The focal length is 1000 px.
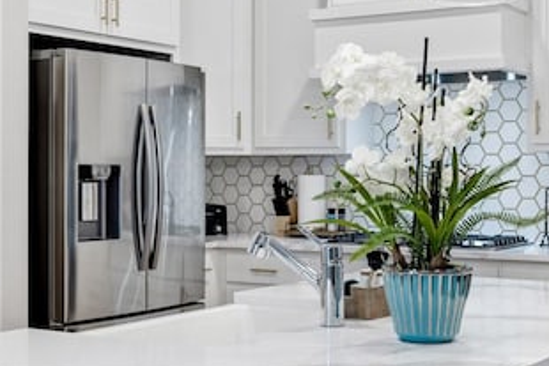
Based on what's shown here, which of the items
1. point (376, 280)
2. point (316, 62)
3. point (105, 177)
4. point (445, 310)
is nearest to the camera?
point (445, 310)

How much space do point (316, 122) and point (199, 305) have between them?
1.09m

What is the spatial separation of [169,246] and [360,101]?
7.75 ft

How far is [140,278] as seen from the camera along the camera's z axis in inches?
163

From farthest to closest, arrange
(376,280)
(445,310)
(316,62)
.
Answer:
(316,62) → (376,280) → (445,310)

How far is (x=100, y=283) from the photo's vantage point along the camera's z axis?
395cm

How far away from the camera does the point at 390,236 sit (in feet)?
6.79

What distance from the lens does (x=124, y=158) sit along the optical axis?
4.05 m

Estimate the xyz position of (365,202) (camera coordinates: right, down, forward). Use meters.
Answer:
(0.20, 0.04, 2.16)

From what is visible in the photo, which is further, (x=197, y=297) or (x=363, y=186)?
(x=197, y=297)

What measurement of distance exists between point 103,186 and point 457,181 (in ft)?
7.12

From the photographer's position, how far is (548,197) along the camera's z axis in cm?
460

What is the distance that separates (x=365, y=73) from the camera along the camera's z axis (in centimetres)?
204

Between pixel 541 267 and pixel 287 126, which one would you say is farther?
pixel 287 126

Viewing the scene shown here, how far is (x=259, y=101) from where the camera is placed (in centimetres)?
512

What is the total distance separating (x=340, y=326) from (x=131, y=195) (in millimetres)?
1917

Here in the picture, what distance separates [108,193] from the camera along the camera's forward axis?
158 inches

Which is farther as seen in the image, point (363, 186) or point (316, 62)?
point (316, 62)

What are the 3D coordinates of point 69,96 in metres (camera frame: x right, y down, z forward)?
(-0.77, -0.33, 3.80)

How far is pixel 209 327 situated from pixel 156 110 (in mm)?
1935

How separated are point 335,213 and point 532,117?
115 cm

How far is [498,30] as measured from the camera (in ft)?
13.8

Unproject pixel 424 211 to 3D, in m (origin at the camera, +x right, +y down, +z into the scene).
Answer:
(0.31, 0.06, 2.07)
